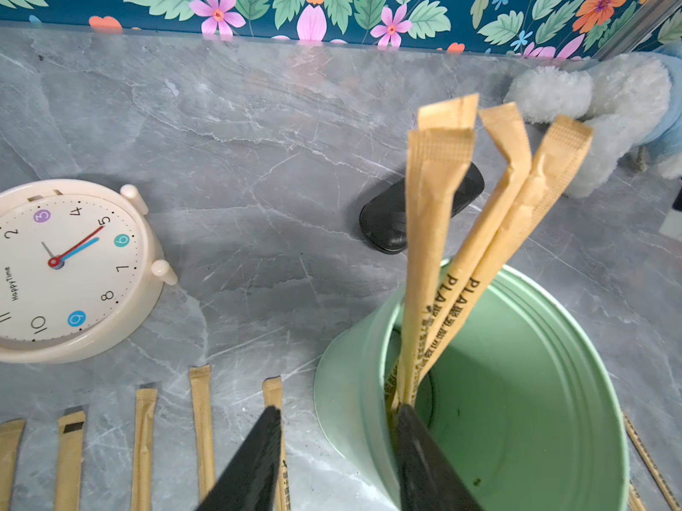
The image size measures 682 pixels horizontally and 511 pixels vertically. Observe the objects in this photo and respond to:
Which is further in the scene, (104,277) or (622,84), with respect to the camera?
(622,84)

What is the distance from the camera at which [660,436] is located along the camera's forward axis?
0.287 meters

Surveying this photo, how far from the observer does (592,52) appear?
1.847 feet

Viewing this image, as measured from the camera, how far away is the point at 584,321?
0.319 metres

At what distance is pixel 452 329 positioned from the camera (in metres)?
0.124

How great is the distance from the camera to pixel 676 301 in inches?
14.27

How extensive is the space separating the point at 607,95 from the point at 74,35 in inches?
25.50

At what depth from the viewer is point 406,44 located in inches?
17.98

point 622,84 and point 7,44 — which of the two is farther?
point 622,84

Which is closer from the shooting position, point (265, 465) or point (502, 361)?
point (265, 465)

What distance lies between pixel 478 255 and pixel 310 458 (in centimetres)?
19.6

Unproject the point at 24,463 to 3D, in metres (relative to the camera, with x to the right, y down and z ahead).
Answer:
(-0.203, 0.126, 0.183)

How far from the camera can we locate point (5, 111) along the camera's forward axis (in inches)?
10.54

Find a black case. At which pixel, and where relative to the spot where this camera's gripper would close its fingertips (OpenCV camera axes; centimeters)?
(388, 222), offset (4.5, -8.0, 17.7)

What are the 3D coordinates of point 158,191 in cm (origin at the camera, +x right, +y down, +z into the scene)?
(-17.1, -5.6, 26.9)

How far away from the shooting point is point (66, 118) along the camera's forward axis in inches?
10.93

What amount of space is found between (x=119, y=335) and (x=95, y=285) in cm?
3.8

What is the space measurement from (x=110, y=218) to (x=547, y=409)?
30.5 cm

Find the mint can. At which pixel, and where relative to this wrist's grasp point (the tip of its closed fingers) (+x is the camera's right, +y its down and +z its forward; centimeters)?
(522, 376), offset (9.4, 0.8, 5.4)

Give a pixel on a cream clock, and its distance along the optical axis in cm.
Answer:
(47, 269), 20.1 cm
